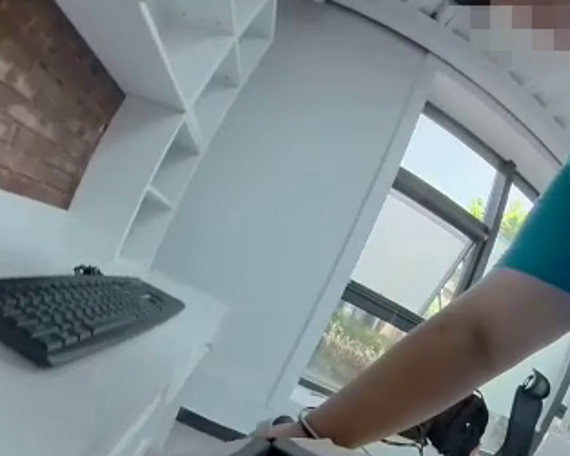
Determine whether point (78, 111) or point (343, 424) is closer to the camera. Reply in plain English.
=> Measured from the camera, the closer of point (78, 111) and point (343, 424) is point (343, 424).
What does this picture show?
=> It shows a tilted view of a white room with a black keyboard, empty shelves, windows and a person's arm reaching down.
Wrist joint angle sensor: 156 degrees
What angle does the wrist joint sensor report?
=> The wrist joint sensor reports 156 degrees.
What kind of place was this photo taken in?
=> It looks like a bright, white-walled room set up like an office, with a desk, shelves and large windows.
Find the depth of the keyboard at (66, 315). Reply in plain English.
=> Relative to the camera, the keyboard at (66, 315) sits at a depth of 237 mm.
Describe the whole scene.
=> The view is tilted and shows a white room with a black keyboard on a white surface at the left, below empty white cubby shelves and a patch of brown brick. On the right, a person's bare arm with a teal sleeve reaches down in front of dark-framed windows with greenery outside. A few black objects are partly visible near the bottom right.
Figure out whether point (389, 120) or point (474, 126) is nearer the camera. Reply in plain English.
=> Out of point (474, 126) and point (389, 120), closest to the camera is point (389, 120).
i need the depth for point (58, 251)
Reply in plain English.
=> The distance from the camera to point (58, 251) comes out to 463 mm.
